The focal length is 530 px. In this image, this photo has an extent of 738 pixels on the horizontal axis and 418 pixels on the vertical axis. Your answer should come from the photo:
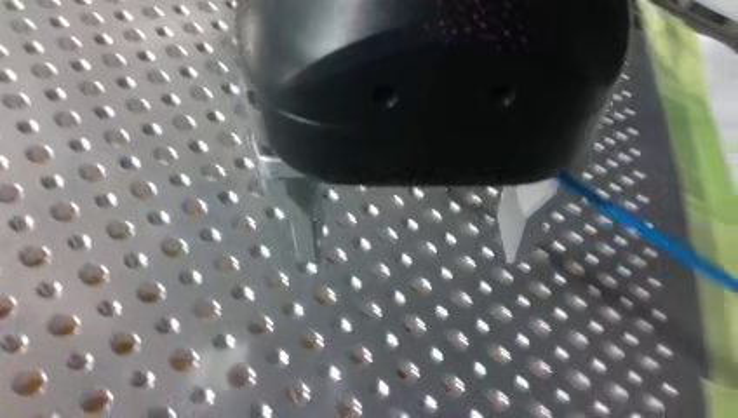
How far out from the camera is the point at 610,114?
355 millimetres

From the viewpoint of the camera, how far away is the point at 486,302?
0.240m

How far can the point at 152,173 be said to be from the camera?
0.705 feet

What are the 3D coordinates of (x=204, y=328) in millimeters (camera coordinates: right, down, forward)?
(-61, 37, 190)

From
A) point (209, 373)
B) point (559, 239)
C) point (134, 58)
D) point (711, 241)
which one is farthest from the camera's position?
point (711, 241)

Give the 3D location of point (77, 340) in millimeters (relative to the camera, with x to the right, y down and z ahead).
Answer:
(-97, 38, 174)

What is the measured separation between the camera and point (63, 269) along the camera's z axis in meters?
0.184

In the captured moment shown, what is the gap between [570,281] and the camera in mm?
264

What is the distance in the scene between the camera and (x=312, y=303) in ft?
0.687

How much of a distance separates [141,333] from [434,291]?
0.386 ft

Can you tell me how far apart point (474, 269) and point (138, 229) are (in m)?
0.145

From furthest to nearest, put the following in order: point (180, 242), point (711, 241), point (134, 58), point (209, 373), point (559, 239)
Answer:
point (711, 241) > point (559, 239) > point (134, 58) > point (180, 242) > point (209, 373)

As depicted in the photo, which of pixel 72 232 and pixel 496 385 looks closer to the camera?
pixel 72 232

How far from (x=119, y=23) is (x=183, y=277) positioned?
0.136m

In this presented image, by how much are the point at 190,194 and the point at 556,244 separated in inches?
7.08

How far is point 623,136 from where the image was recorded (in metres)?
0.348

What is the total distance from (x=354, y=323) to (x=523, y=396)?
0.077m

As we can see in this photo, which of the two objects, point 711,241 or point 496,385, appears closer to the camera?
point 496,385

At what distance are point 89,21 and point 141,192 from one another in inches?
3.84

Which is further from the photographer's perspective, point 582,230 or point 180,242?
point 582,230

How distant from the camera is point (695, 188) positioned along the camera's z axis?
1.134 ft

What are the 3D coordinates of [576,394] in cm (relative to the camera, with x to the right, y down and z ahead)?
(8.8, 7.3, 23.0)

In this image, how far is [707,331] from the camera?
0.920 ft
